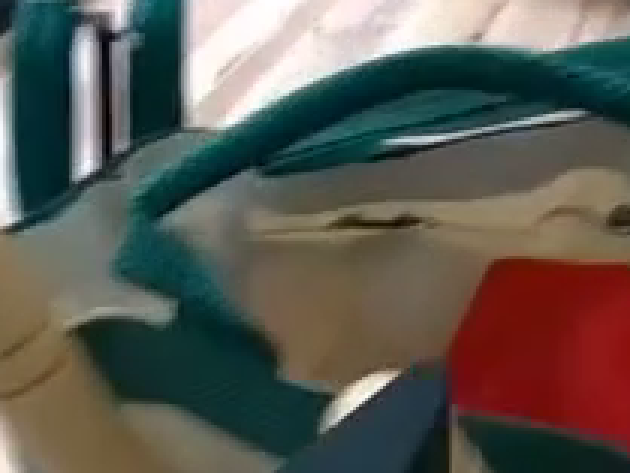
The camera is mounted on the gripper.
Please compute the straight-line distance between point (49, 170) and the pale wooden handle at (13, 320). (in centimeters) ~6.7 centimeters
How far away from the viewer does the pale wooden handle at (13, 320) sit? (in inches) ~6.4 inches
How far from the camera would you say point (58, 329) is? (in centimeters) ~16.8 centimeters
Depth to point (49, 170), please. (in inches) ~8.8 inches
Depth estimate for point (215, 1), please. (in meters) ~0.582 meters
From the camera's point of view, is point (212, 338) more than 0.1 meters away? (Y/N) Y
